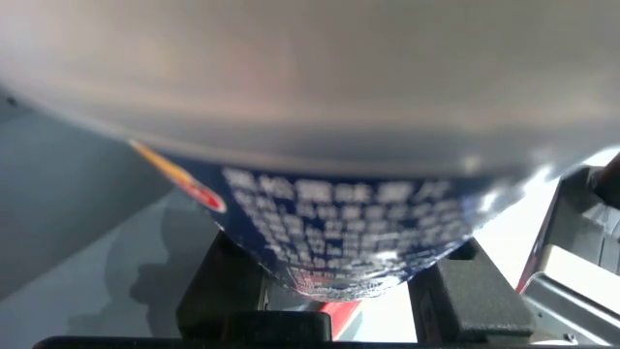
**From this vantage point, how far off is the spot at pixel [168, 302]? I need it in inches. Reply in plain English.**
The distance from the camera to the spot at pixel [168, 302] is 7.7 inches.

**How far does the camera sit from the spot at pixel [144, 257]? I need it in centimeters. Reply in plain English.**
Measured from the camera, the spot at pixel [144, 257] is 20.9 centimeters away.

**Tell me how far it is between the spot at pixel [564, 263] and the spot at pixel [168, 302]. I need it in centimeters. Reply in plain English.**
The direct distance between the spot at pixel [564, 263] and the spot at pixel [168, 302] works out to 44.8 centimeters.

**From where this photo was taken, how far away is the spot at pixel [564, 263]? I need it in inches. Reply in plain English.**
The spot at pixel [564, 263] appears at a camera distance of 15.3 inches.

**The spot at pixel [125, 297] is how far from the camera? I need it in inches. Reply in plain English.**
The spot at pixel [125, 297] sits 7.6 inches from the camera.

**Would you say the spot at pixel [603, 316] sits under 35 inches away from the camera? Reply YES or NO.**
YES

